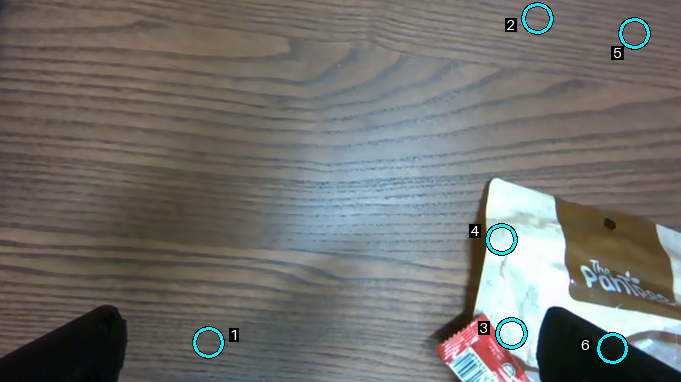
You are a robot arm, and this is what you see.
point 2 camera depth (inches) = 9.9
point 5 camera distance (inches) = 10.2
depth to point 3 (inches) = 8.6
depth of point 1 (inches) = 8.3
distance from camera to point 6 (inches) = 2.9
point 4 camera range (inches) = 8.8
